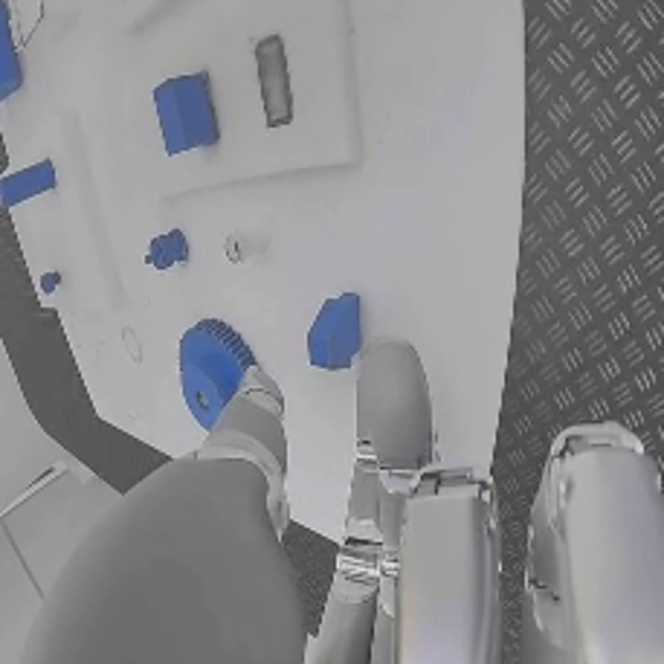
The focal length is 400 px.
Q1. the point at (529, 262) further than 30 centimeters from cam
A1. no

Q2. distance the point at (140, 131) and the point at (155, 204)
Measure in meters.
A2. 0.032 meters

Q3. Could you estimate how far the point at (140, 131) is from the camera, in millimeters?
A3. 177 millimeters

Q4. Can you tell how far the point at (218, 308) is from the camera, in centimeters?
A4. 20.1 centimeters

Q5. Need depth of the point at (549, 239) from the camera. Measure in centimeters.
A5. 11.3 centimeters

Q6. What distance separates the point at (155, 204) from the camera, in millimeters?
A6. 195 millimeters

